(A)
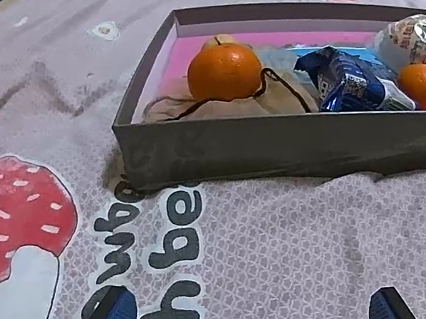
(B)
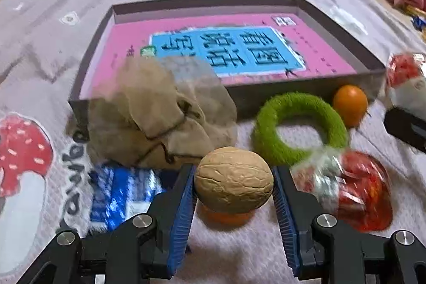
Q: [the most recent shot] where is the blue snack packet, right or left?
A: left
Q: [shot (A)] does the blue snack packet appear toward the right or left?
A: right
